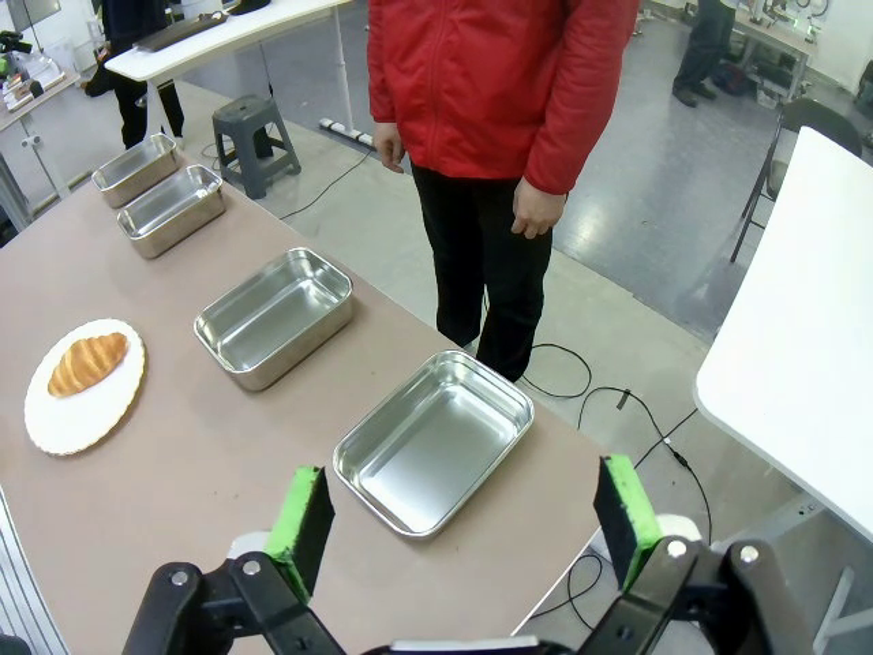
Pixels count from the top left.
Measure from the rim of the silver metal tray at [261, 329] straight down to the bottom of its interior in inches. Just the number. 1.9
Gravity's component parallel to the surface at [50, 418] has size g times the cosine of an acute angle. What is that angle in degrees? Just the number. 86
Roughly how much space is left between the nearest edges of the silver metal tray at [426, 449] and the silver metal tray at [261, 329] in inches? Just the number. 4.9
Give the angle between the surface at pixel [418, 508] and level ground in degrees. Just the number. 3
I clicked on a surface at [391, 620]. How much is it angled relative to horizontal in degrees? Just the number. 0
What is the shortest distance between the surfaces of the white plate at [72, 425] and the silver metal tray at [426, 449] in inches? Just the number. 11.8
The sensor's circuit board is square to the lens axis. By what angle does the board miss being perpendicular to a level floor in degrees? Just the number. 51
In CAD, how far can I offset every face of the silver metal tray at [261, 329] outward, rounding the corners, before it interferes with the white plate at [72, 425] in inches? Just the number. 3.8
